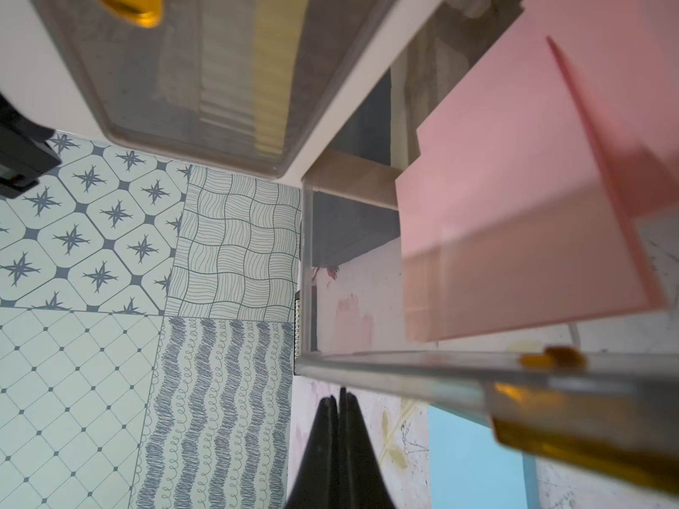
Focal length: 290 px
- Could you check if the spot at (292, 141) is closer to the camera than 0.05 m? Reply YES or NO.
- NO
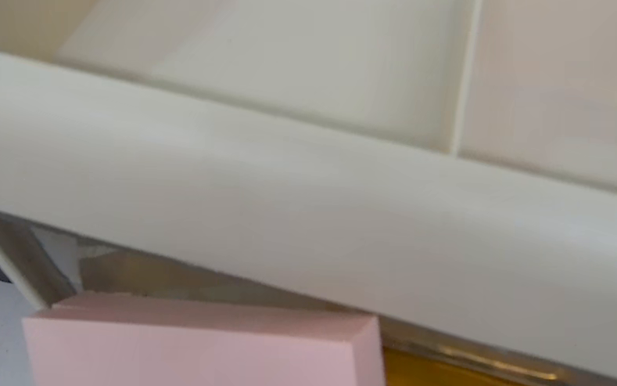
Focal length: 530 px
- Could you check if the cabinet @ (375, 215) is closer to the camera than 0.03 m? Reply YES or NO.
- NO
